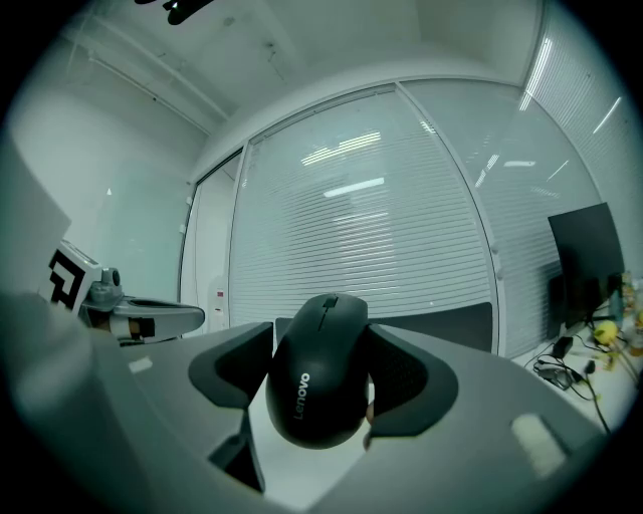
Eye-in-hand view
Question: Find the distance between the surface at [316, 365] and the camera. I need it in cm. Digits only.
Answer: 7.8

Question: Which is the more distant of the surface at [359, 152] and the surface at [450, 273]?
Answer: surface at [359, 152]

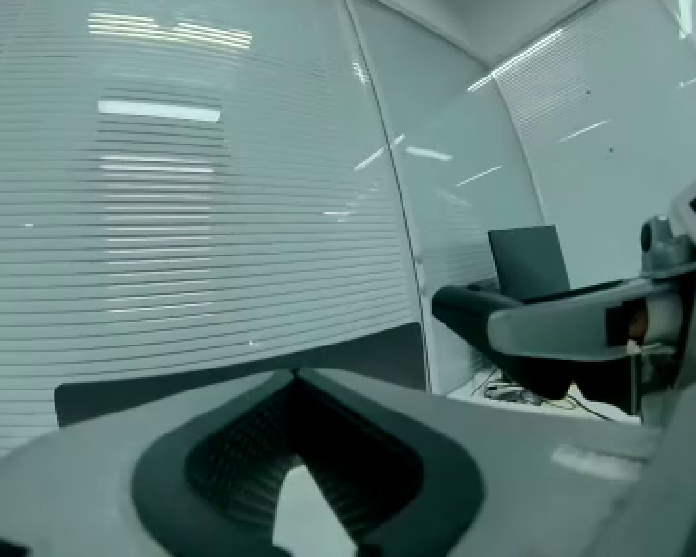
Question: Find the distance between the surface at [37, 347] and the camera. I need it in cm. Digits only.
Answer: 30.9

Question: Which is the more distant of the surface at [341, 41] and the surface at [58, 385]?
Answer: surface at [341, 41]

